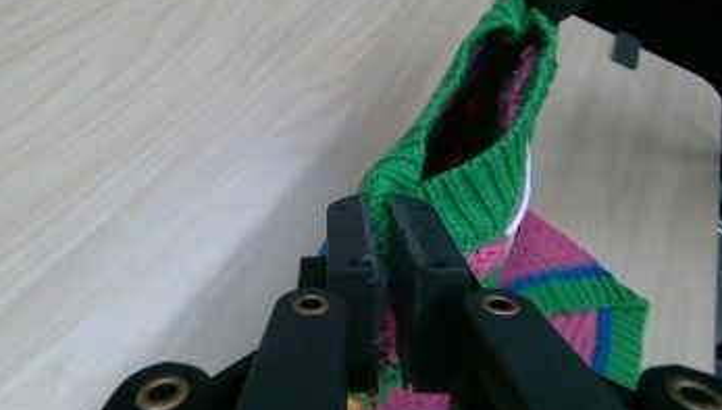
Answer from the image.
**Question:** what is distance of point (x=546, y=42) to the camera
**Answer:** 0.14 m.

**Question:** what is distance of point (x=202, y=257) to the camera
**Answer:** 0.20 m.

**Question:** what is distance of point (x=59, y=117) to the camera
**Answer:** 0.23 m.

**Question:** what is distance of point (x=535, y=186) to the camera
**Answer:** 0.28 m.

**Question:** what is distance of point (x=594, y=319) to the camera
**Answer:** 0.23 m.

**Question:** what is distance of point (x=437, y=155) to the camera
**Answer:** 0.16 m.

